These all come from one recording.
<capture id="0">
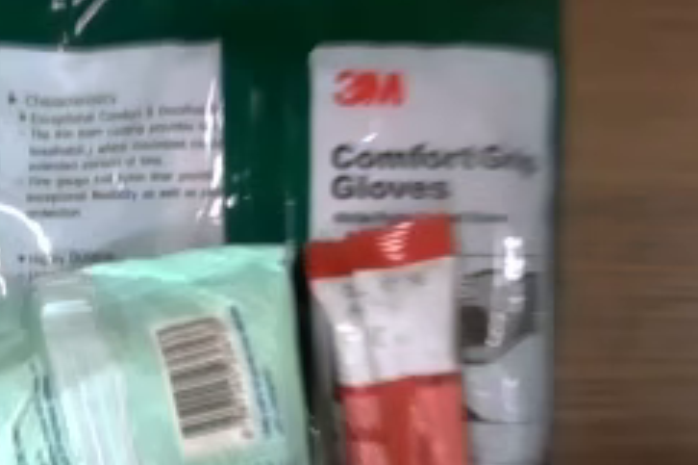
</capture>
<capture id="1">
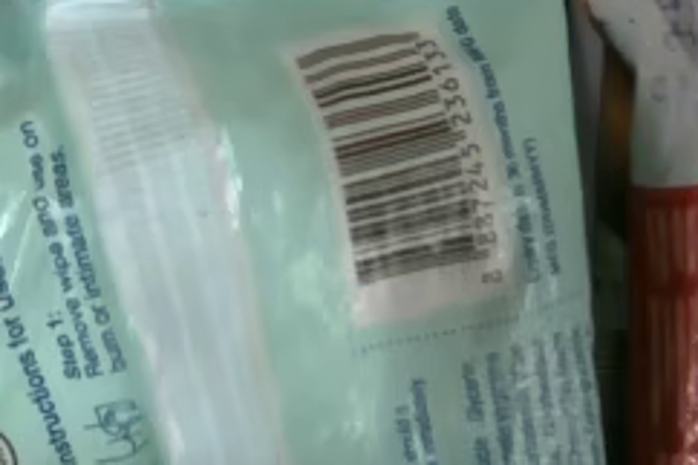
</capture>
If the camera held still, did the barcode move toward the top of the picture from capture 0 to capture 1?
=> yes
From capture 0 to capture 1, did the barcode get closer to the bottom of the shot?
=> no
